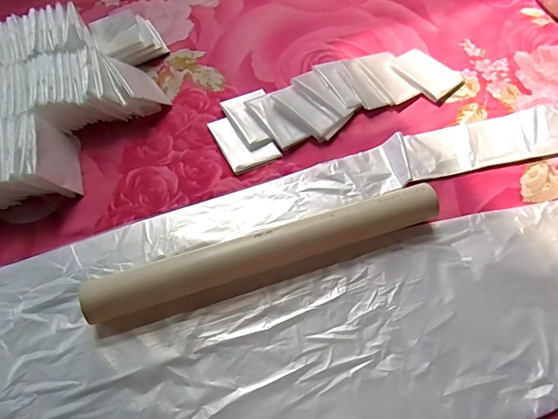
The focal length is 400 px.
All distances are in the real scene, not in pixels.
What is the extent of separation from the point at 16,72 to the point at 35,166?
0.154 meters

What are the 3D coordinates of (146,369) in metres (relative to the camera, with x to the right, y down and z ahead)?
(-0.120, 0.144, 0.359)

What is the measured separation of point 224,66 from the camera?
555mm

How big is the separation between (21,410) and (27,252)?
153mm

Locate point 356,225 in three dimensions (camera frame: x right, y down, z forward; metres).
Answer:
(0.077, 0.016, 0.405)

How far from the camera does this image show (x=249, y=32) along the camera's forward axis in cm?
59.1

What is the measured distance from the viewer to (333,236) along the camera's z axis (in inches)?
15.99

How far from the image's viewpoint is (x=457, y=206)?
462 mm

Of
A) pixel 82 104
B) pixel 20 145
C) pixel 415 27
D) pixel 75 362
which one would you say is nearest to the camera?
pixel 75 362

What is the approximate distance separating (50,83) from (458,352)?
52.2cm

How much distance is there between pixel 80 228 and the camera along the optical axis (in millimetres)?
425

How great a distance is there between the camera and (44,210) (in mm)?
434

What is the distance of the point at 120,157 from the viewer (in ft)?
1.550

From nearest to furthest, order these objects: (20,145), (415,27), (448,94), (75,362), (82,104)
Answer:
1. (75,362)
2. (20,145)
3. (82,104)
4. (448,94)
5. (415,27)

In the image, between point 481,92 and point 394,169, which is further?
point 481,92

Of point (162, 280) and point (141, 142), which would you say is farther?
point (141, 142)

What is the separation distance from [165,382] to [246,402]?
74 mm

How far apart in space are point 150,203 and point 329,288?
0.708ft

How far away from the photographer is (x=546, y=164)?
48.5 cm

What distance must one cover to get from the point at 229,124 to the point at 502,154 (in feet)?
1.081

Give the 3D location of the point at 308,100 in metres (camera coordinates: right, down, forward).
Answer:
(0.037, -0.137, 0.509)

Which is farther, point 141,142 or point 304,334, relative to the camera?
point 141,142

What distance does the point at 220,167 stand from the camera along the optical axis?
0.471 meters
